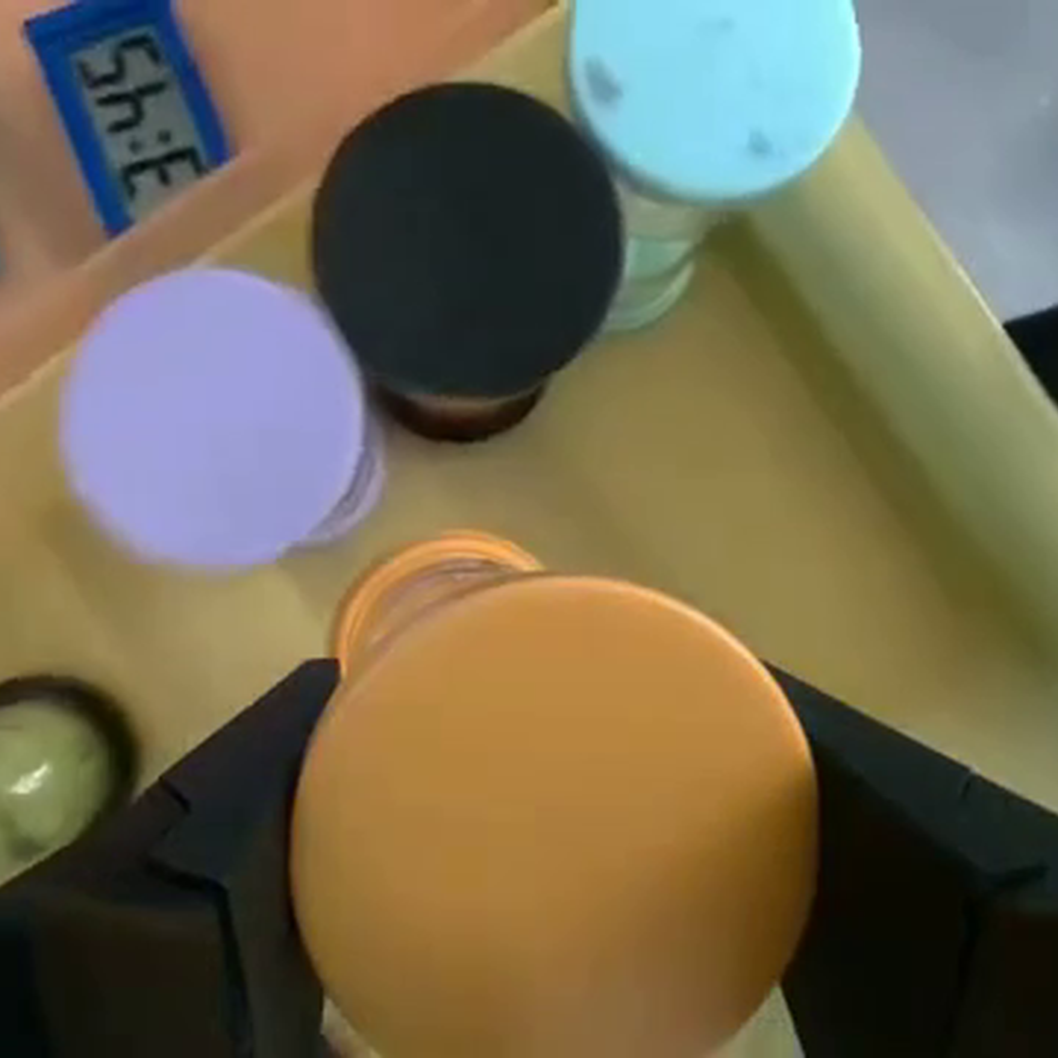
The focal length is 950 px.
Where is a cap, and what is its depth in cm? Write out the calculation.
Pixel: (216, 407)
Opposite edges: (63, 418), (365, 418)
Apparent size = 365 - 63 = 302 px
True size ≈ 4.4 cm
Depth = focal length × true size / apparent size = 950 × 4.4 / 302 = 13.8 cm
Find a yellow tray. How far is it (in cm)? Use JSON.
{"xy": [803, 456], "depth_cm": 23.9}
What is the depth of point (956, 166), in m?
1.092
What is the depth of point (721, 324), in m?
0.238
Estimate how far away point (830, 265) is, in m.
0.204
